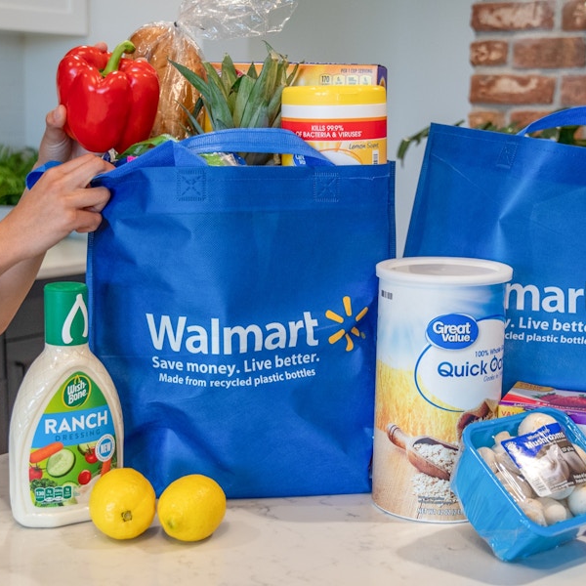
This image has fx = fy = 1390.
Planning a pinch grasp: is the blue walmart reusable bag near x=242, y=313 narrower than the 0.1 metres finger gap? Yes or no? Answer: No.
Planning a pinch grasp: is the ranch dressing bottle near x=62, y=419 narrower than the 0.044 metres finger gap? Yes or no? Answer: No.
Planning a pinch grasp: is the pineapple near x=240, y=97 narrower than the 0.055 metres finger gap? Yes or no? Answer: No.
